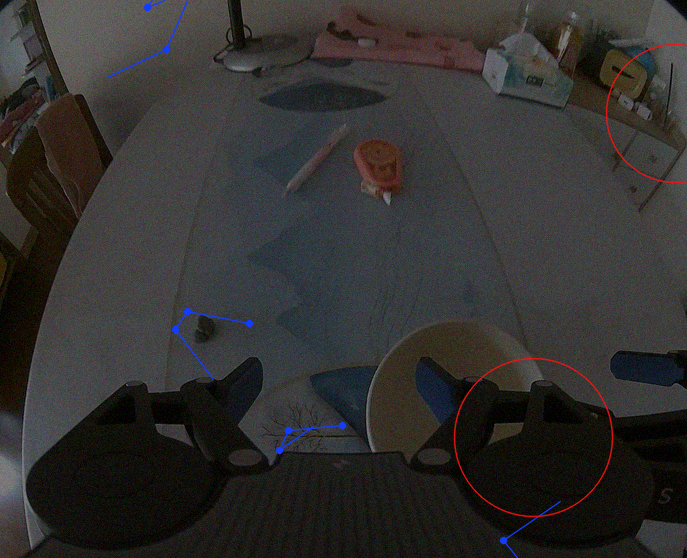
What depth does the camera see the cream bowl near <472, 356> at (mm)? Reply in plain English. That's 181 mm.
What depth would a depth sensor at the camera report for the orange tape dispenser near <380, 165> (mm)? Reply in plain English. Approximately 312 mm.
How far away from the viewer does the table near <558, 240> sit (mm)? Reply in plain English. That's 285 mm.
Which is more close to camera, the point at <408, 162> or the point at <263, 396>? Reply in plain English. The nearer one is the point at <263, 396>.
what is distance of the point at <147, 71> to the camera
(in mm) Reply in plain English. It's roughly 615 mm from the lens.
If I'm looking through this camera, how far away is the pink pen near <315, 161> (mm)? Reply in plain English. Around 325 mm.
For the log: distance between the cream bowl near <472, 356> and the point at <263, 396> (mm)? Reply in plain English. That's roughly 143 mm.
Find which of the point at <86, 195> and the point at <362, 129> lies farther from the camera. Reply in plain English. It would be the point at <86, 195>.
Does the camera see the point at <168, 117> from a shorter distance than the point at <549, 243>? no
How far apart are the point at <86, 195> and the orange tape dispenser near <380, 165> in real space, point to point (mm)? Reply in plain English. They're about 830 mm apart.
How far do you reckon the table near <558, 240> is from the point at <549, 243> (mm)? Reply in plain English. About 16 mm, straight-line.
